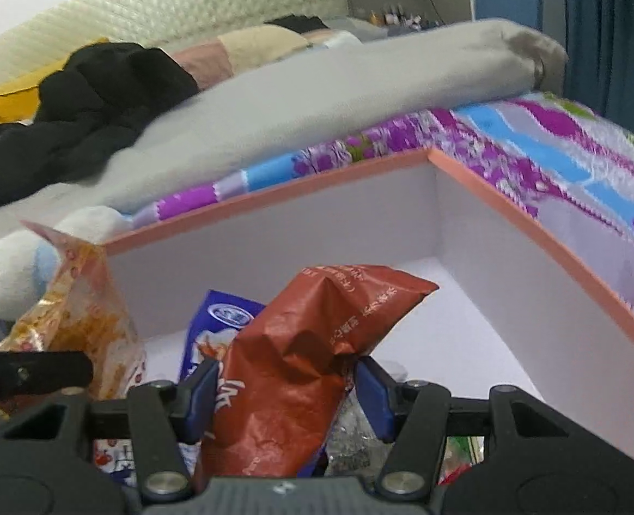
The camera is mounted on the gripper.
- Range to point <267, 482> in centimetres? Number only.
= 5.6
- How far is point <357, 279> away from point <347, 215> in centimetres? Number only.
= 20.4
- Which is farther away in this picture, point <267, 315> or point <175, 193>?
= point <175, 193>
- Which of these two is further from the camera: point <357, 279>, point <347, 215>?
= point <347, 215>
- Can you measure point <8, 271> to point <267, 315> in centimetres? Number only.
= 38.5
